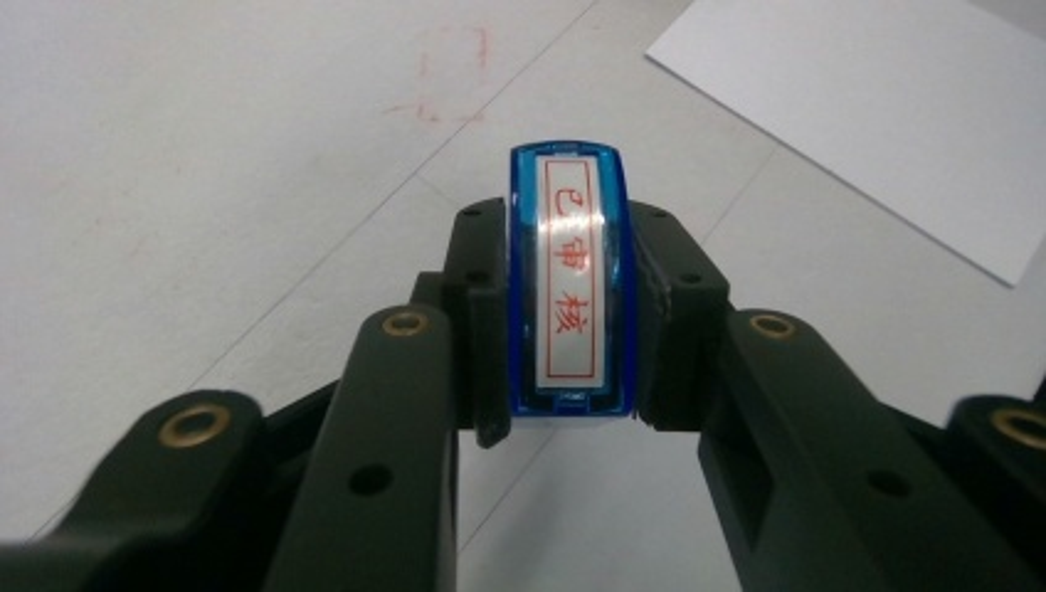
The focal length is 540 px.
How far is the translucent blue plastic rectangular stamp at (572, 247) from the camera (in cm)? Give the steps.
True span ≈ 5.5 cm
Edge pixels: (572, 141), (572, 415)
Apparent span = 415 − 141 = 274 px
Distance from the camera = focal length × true span ÷ apparent span = 540 × 5.5 ÷ 274 = 10.8 cm
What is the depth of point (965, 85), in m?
0.202
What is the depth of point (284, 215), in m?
0.180
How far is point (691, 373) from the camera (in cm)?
9.0
